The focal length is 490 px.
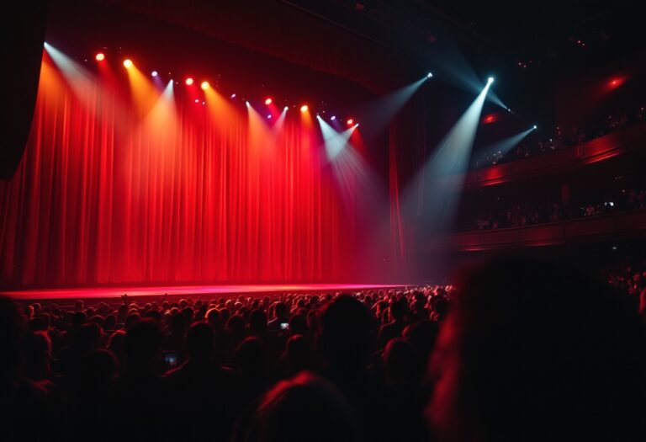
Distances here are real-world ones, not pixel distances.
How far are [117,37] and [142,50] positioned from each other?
2.71ft

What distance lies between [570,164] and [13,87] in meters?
18.2

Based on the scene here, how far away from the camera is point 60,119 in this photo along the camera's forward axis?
598 inches

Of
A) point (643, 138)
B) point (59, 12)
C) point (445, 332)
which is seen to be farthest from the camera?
point (643, 138)

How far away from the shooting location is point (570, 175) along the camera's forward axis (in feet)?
65.2

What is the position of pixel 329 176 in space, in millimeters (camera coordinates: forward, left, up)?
(21953, -283, 2002)

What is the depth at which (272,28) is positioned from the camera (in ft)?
43.2

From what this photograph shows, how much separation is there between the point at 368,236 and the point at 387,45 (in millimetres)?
9642

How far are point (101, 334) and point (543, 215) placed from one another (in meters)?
18.5

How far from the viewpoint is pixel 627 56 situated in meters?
18.4

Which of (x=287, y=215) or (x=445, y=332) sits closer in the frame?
(x=445, y=332)

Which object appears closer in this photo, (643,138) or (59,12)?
(59,12)

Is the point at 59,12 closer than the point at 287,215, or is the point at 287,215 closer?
the point at 59,12

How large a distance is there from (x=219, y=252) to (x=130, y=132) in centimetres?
528

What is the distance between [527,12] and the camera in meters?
15.9

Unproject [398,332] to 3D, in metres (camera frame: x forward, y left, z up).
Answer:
(4.55, -0.70, -1.04)

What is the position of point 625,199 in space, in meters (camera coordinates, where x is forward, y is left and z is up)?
(17.64, -10.91, 0.79)

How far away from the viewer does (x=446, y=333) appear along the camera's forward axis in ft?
2.56

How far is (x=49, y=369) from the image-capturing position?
325 cm

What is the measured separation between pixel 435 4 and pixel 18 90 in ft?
42.6

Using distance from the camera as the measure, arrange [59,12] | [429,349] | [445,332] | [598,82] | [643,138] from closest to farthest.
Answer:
[445,332], [429,349], [59,12], [643,138], [598,82]

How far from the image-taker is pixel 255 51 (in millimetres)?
15242

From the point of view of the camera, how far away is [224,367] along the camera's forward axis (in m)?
3.00
